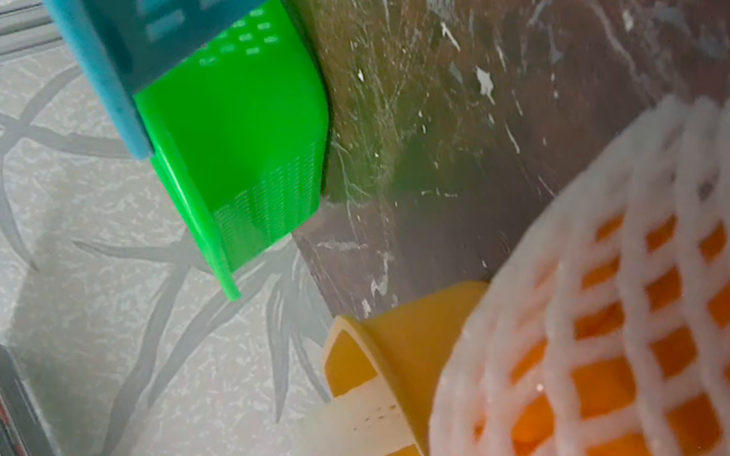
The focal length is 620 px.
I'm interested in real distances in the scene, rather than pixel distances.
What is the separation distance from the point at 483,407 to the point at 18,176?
2.897 feet

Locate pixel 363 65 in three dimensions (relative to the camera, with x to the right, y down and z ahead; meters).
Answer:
(0.004, -0.069, 0.326)

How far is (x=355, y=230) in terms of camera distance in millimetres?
483

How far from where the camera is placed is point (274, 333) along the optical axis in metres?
0.83

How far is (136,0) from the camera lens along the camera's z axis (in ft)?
0.47

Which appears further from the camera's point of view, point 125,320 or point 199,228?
point 125,320

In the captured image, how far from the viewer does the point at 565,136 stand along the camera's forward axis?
18.0cm

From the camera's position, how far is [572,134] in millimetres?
176

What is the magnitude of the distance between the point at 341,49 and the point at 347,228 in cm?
17.6

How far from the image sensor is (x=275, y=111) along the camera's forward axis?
38.2 centimetres

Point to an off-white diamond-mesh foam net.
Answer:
[700,415]

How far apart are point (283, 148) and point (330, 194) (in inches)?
4.66

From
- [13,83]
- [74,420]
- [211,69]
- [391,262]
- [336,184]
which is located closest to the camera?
[211,69]

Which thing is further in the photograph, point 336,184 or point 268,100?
point 336,184

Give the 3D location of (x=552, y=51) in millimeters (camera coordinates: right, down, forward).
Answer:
(51, -44, 173)

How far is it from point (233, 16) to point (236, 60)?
0.21m

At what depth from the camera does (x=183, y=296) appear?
0.84 metres

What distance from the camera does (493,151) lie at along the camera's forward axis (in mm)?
226
